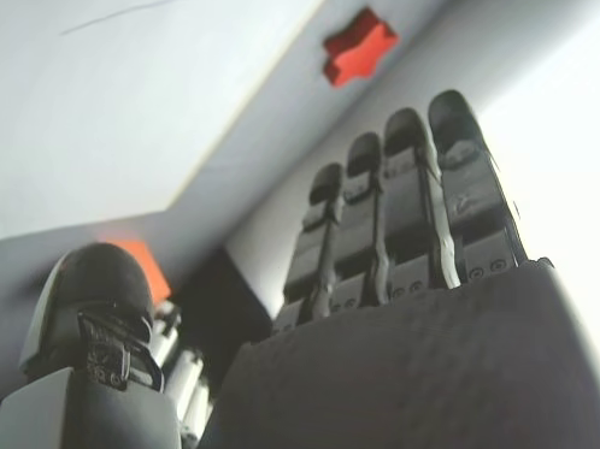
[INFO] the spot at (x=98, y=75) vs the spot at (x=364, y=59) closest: spot at (x=98, y=75)
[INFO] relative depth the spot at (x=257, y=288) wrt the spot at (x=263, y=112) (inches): 8.7
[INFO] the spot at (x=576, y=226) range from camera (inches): 13.1
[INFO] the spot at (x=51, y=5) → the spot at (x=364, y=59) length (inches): 8.2
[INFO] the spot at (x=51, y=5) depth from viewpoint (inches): 5.9
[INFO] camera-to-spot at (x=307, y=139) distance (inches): 15.9
